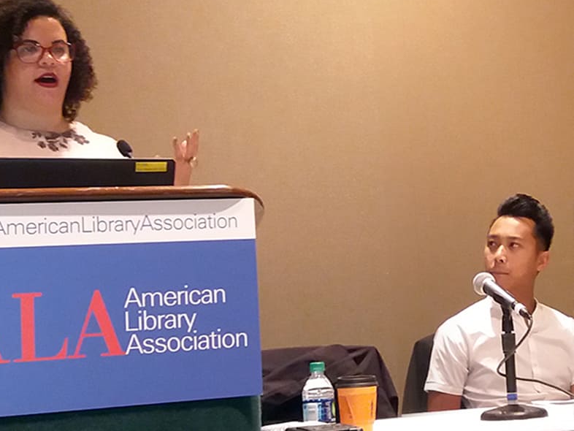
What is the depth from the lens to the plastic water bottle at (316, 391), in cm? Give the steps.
Edge pixels: (316, 361), (319, 422)
True size parallel to the image plane ≈ 15.4 cm
Size in pixels = √((319 - 316)² + (422 - 361)²) = 61 px
Focal length ≈ 870 px
Depth = focal length × true size / size in pixels = 870 × 15.4 / 61 = 219.6 cm
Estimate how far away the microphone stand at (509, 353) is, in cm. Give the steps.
Edge pixels: (508, 310), (487, 421)
True size parallel to the image plane ≈ 29.0 cm
Size in pixels = √((508 - 487)² + (421 - 310)²) = 113 px
Depth = focal length × true size / size in pixels = 870 × 29.0 / 113 = 223.3 cm
